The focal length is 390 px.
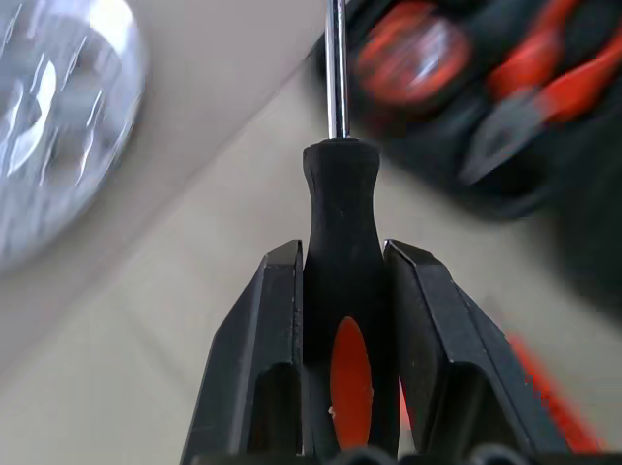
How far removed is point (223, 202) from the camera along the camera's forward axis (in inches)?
8.04

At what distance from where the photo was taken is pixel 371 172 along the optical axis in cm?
9.4

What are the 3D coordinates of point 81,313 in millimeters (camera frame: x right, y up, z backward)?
(-115, -41, -194)

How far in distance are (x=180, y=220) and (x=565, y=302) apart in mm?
178

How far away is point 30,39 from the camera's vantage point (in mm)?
254

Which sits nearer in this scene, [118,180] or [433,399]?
[433,399]

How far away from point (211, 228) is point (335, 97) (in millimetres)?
119

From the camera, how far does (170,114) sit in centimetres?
21.9

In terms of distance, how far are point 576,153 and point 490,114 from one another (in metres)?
0.040

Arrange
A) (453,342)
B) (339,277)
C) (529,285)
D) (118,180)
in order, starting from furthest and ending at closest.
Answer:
(118,180), (529,285), (339,277), (453,342)

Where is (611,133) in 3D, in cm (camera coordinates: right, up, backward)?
(13.2, 4.4, -17.0)

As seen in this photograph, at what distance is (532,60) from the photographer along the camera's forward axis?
181 millimetres

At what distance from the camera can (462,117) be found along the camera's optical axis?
0.182m

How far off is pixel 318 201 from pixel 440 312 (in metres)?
0.038

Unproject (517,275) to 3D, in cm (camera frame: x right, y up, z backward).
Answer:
(8.8, -1.9, -16.6)

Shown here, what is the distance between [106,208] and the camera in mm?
207

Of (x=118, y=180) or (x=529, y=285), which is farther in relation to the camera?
(x=118, y=180)

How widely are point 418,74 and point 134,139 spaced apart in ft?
0.509

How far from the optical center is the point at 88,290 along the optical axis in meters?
0.196

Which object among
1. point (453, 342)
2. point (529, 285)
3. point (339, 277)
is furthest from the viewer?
point (529, 285)

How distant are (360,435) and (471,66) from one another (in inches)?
6.90

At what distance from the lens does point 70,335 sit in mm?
192
